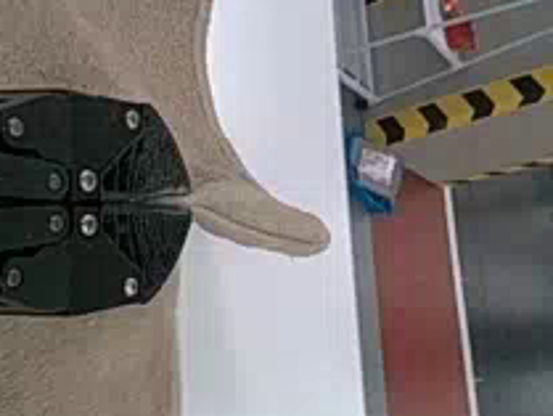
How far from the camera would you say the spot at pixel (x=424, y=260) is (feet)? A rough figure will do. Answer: Roughly 9 feet.
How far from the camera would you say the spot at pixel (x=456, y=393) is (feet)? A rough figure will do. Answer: Roughly 9 feet.
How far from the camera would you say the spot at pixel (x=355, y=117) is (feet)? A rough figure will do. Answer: Roughly 8 feet.
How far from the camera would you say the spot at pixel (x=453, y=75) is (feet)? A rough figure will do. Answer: Roughly 7 feet.
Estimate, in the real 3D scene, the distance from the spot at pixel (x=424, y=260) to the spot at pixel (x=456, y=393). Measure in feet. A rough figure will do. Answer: roughly 2 feet
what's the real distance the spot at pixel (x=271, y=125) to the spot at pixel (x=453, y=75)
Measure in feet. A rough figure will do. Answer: Around 6 feet.
